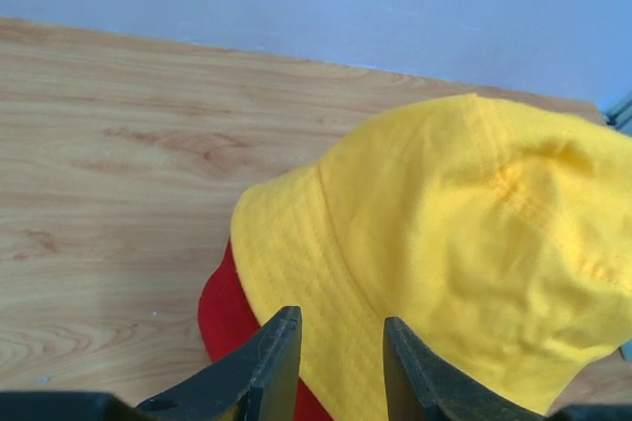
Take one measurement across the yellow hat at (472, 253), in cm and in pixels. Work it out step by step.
Real size ~ 15.5 cm
Endpoints: (389, 110), (555, 397)
Size in pixels = sqrt((555 - 389)**2 + (397 - 110)**2) = 332 px
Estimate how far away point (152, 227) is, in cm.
39.0
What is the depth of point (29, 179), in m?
0.368
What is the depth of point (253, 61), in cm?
52.8
